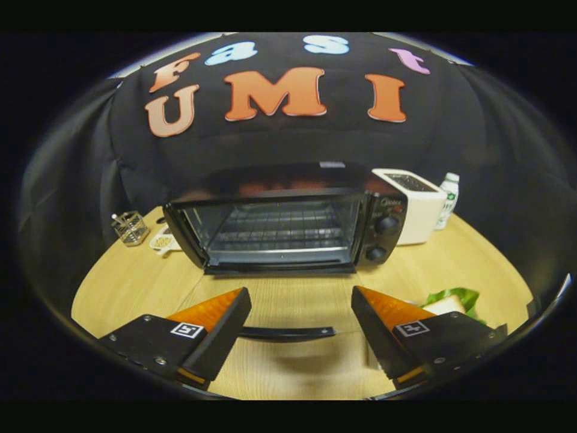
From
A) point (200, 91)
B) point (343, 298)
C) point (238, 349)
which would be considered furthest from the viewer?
point (200, 91)

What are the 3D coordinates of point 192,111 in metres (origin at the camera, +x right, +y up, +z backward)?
(-0.418, 0.513, -0.646)

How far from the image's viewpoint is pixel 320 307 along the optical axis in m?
0.28

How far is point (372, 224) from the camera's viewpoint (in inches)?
10.21

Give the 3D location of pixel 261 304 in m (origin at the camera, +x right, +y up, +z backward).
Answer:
(-0.047, -0.165, -0.293)

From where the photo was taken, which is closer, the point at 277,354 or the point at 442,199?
the point at 277,354

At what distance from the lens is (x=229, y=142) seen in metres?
0.73

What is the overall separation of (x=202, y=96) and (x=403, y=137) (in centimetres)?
84.4

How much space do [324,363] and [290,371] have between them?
47 millimetres

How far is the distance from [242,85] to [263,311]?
82.2 cm

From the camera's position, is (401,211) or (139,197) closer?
(401,211)

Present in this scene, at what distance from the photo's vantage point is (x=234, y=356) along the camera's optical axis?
0.653ft

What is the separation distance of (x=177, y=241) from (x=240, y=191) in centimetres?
16.0

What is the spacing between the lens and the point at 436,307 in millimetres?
154

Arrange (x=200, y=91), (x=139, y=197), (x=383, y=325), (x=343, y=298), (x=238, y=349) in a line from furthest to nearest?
(x=139, y=197) → (x=200, y=91) → (x=343, y=298) → (x=238, y=349) → (x=383, y=325)

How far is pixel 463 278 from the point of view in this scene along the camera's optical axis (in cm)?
26.3

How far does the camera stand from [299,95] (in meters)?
0.60

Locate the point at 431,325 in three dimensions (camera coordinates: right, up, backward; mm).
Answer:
(69, -61, -62)

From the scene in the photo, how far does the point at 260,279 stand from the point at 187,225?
0.17 m

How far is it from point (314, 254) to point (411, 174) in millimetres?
376

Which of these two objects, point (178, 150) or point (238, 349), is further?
point (178, 150)

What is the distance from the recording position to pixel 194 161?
0.79m

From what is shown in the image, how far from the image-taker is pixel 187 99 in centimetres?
60.8
